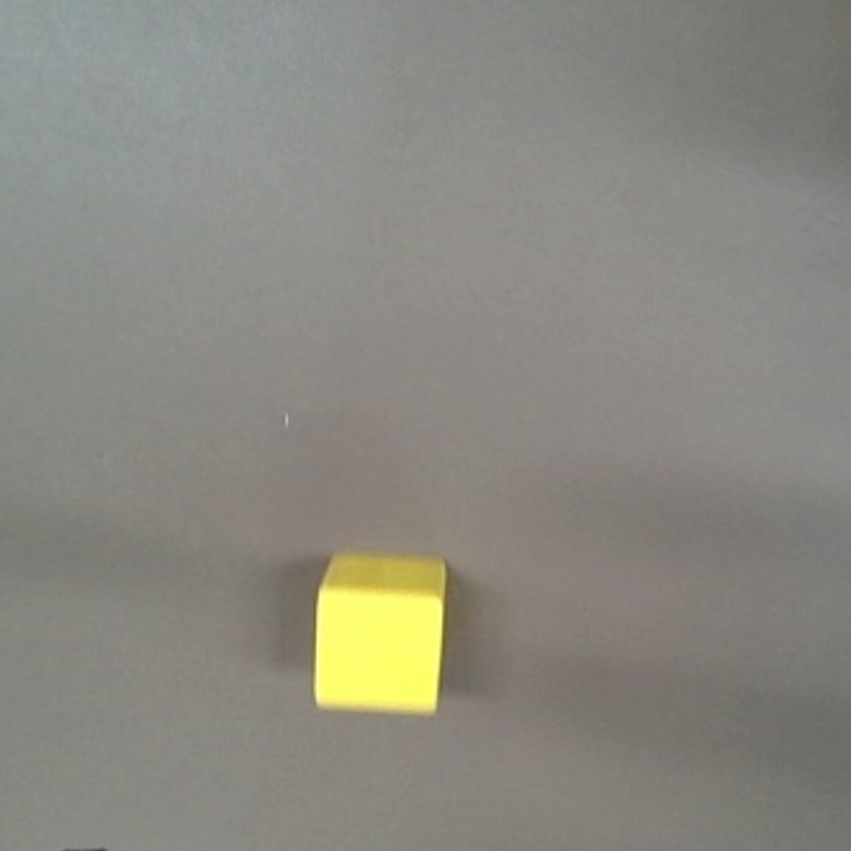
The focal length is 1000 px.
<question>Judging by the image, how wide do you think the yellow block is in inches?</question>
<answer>2.0 in</answer>
